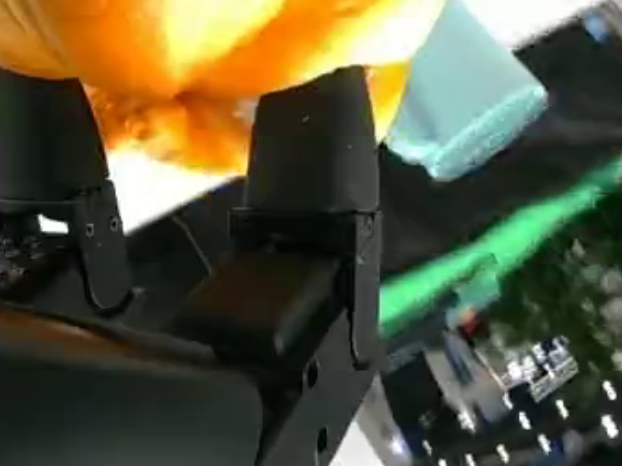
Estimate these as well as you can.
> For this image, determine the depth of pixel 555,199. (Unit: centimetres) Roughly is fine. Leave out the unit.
92
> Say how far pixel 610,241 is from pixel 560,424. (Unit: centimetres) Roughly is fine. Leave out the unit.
163
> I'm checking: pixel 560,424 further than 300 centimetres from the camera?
Yes
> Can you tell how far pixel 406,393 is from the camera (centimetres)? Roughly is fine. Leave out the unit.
331
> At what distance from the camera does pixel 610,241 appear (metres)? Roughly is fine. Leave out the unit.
3.76
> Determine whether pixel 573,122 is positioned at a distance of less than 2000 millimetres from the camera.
Yes
